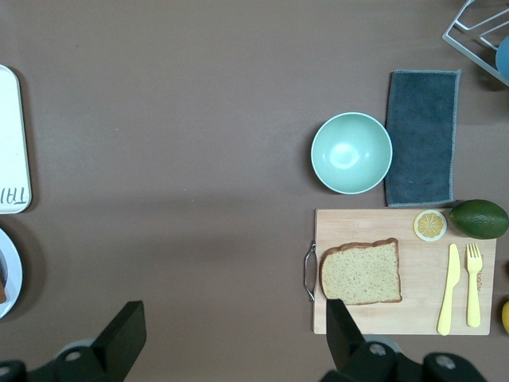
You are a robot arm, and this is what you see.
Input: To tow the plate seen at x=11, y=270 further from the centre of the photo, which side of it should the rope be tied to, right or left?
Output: left
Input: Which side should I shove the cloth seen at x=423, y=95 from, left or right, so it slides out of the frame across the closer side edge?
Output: left
